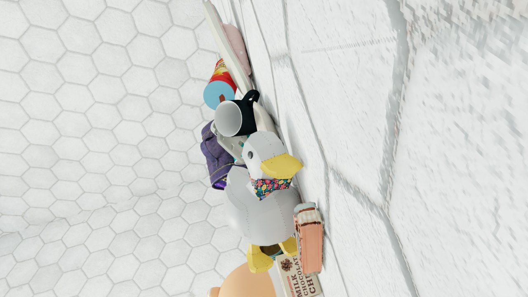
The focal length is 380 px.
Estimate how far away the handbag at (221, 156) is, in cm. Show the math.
Edges: (211, 120), (244, 167)
True span parallel to the image plane ≈ 18.3 cm
Span in pixels = sqrt((244 - 211)^2 + (167 - 120)^2) = 57 px
Distance from the camera = focal length * true span / span in pixels = 380 * 18.3 / 57 = 122.0 cm
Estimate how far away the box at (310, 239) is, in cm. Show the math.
Edges: (305, 202), (314, 275)
True span parallel to the image plane ≈ 11.6 cm
Span in pixels = sqrt((314 - 305)^2 + (275 - 202)^2) = 74 px
Distance from the camera = focal length * true span / span in pixels = 380 * 11.6 / 74 = 59.6 cm
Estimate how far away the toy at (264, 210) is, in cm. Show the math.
Edges: (265, 131), (256, 273)
True span parallel to the image plane ≈ 26.1 cm
Span in pixels = sqrt((265 - 256)^2 + (273 - 131)^2) = 142 px
Distance from the camera = focal length * true span / span in pixels = 380 * 26.1 / 142 = 69.8 cm
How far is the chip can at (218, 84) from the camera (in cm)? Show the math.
Edges: (216, 63), (233, 99)
True span parallel to the image plane ≈ 11.1 cm
Span in pixels = sqrt((233 - 216)^2 + (99 - 63)^2) = 40 px
Distance from the camera = focal length * true span / span in pixels = 380 * 11.1 / 40 = 105.5 cm
